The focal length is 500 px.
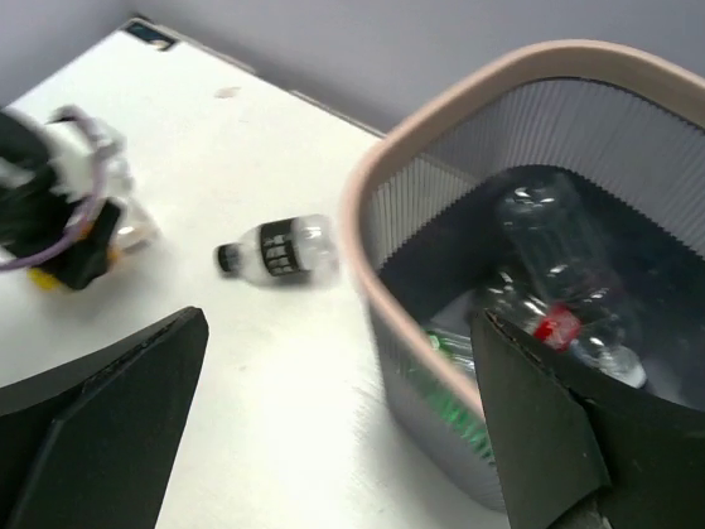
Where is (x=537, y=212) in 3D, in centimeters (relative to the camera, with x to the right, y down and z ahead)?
(15.1, -4.2, 39.9)

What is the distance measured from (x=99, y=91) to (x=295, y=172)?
36.2cm

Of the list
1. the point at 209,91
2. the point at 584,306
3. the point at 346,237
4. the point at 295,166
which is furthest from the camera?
the point at 209,91

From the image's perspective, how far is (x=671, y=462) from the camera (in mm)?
56

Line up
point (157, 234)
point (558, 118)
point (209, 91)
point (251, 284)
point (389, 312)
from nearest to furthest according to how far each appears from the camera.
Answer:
point (389, 312) < point (558, 118) < point (251, 284) < point (157, 234) < point (209, 91)

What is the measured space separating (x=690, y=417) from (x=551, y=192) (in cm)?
34.8

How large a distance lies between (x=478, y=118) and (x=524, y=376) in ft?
0.831

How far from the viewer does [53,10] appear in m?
0.790

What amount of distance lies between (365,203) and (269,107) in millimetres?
513

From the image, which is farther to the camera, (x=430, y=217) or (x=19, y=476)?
(x=430, y=217)

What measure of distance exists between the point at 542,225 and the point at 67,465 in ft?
1.267

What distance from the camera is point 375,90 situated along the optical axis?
663 millimetres

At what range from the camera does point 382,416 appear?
0.497m

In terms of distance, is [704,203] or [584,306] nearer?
[704,203]

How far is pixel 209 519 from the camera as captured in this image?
45.7 centimetres

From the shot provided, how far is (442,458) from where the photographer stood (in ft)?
1.399

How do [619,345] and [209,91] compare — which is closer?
[619,345]

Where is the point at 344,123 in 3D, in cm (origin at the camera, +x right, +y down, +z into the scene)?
(-1.1, -20.2, 70.6)

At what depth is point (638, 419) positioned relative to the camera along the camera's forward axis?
0.227ft

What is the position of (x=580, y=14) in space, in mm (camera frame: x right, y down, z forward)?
(204, -223, 434)

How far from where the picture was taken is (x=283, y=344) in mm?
542

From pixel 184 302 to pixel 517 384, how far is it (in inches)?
20.41

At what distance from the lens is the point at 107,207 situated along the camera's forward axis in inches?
18.96
